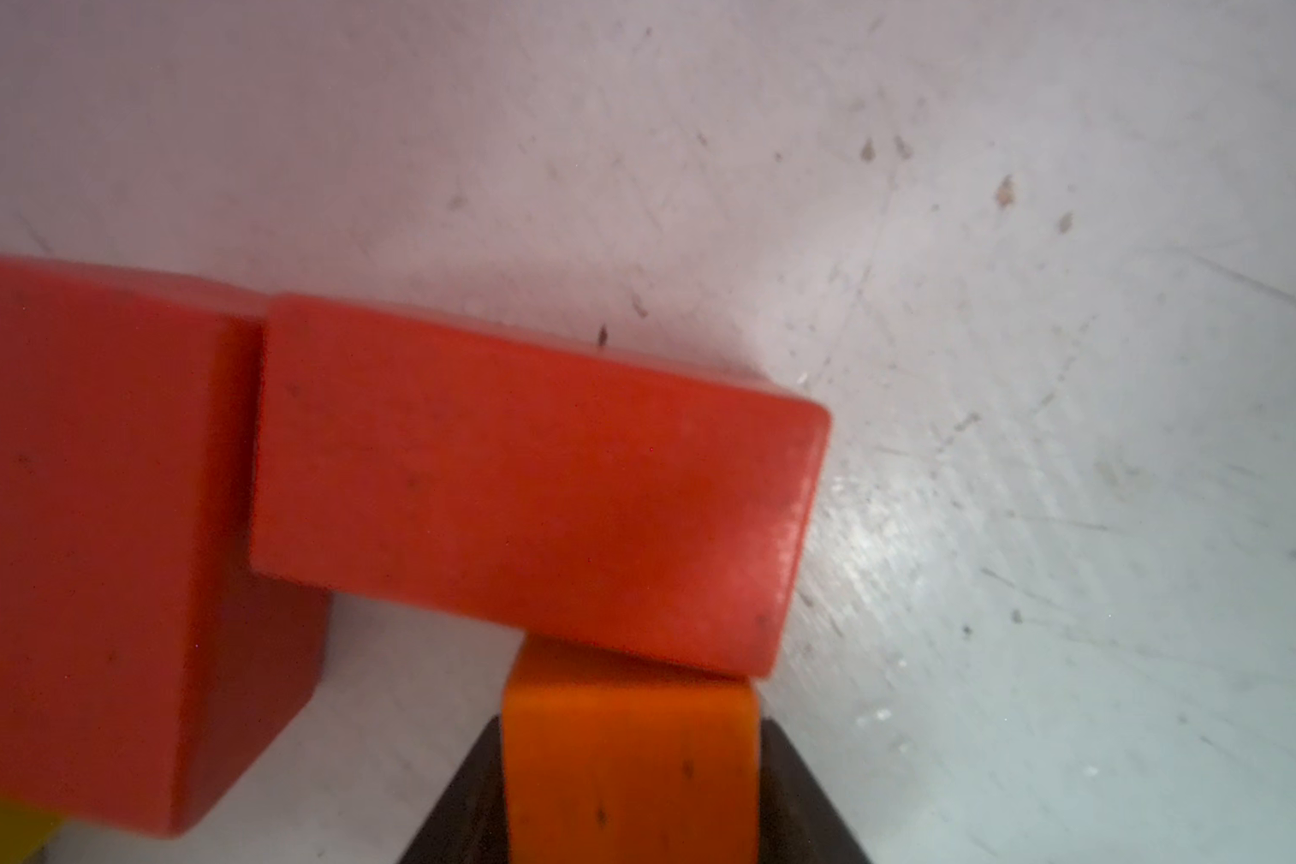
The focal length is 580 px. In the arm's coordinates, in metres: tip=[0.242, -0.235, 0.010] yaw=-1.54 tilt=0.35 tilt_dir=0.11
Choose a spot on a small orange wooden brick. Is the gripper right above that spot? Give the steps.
Small orange wooden brick: at (632, 809)
Spot straight below the gripper: (627, 751)
Error right in the picture ~ 0.001 m
Error up in the picture ~ 0.013 m (measured in the arm's xy plane; from this camera angle, the point appears below the landing spot)
Picture right, in the arm's axes = (cos(yaw), sin(yaw)) = (cos(-1.54), sin(-1.54)) = (0.031, -1.000)
Picture up, in the arm's axes = (-sin(yaw), cos(yaw)) = (1.000, 0.031)
Move = error right * picture right + error up * picture up = 0.001 * (0.031, -1.000) + 0.013 * (1.000, 0.031) = (0.013, -0.001) m
Goal = tip + move = (0.242, -0.235) + (0.013, -0.001) = (0.255, -0.236) m
Length of the move = sqrt(0.013**2 + (-0.001)**2) = 0.013 m
Lined up (within 0.02 m)? 0.013 < 0.02, so yes
